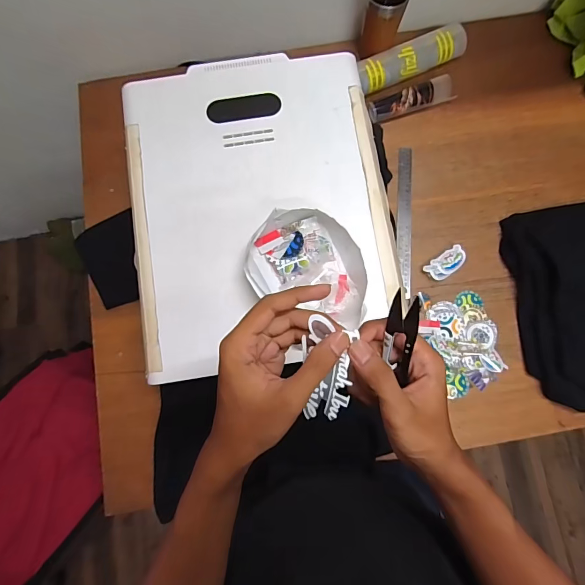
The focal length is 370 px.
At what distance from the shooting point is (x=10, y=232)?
1.622m

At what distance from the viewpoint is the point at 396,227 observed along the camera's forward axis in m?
0.738

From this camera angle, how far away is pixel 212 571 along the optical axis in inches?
12.39

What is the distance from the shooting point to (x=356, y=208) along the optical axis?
57.4 centimetres

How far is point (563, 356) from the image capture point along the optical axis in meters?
0.666

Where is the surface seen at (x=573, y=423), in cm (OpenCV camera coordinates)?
(51.9, 24.3, 67.7)

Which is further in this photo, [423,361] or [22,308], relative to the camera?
[22,308]

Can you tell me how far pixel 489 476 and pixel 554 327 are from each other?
1.015 metres

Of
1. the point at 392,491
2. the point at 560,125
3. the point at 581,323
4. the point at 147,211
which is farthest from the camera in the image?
the point at 560,125

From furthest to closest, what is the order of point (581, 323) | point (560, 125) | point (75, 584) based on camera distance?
1. point (75, 584)
2. point (560, 125)
3. point (581, 323)

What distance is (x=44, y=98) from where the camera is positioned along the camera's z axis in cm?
143.2

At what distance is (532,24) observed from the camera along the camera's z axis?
80.9 centimetres

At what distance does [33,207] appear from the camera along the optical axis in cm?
160.8

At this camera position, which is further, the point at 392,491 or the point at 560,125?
the point at 560,125

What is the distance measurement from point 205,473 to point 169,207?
417 mm

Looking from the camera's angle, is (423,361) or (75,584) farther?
(75,584)

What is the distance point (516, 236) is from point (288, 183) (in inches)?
18.24

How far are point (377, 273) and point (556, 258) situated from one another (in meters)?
0.368

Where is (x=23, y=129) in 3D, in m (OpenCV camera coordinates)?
(-1.057, -0.641, 1.436)

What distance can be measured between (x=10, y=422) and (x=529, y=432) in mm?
1077

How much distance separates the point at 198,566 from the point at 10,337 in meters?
1.594

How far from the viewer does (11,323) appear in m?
1.501

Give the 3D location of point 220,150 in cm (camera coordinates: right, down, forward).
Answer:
(-11.7, -23.1, 59.3)
